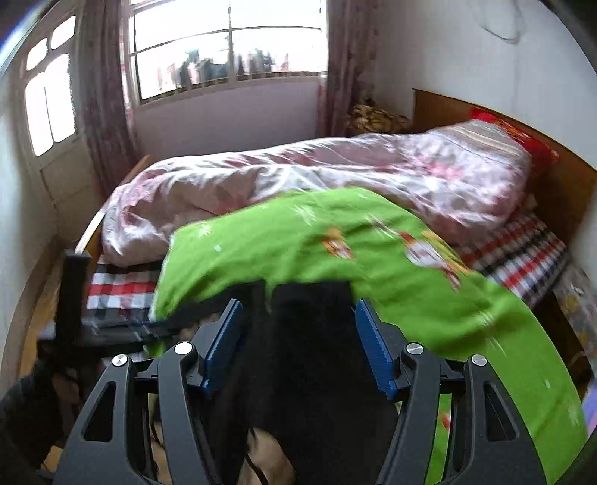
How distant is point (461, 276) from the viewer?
0.264 m

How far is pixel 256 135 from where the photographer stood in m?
1.677

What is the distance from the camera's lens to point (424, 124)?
4.527 ft

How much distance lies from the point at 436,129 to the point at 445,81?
55.8 centimetres

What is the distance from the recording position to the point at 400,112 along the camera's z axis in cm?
156.9

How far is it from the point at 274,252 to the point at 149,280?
0.423 metres

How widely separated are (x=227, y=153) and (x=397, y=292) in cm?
81.6

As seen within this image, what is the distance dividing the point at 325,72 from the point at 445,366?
196.6cm

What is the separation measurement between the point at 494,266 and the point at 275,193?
72.8 cm

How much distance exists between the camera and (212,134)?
5.075ft

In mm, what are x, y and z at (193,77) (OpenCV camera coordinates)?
(-842, -1348, 1309)

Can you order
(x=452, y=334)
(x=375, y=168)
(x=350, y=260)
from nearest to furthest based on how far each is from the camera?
(x=452, y=334)
(x=350, y=260)
(x=375, y=168)

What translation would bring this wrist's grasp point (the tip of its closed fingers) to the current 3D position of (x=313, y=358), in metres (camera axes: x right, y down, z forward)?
(0.012, 0.068, 0.069)

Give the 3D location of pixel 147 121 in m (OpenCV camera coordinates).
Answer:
(-1.157, -0.963, 1.281)

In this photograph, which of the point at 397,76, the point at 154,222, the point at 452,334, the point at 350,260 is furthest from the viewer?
the point at 397,76

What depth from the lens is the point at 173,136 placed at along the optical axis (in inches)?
56.41

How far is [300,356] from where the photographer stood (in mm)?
199

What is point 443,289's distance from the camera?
0.249 m

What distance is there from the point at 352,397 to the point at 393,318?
0.332 feet

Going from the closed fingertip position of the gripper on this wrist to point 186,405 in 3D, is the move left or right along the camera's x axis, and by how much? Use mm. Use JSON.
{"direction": "left", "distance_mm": 34}

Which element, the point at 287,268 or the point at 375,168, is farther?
the point at 375,168

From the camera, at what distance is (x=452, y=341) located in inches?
7.97

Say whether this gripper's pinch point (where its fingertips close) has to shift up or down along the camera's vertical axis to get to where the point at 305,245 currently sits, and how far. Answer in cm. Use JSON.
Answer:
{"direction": "up", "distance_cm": 3.9}

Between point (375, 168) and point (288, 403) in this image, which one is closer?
point (288, 403)

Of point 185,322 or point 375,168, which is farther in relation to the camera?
point 375,168

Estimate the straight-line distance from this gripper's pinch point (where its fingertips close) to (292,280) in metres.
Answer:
0.139

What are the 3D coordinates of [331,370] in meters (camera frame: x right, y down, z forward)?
(0.030, 0.113, 0.189)
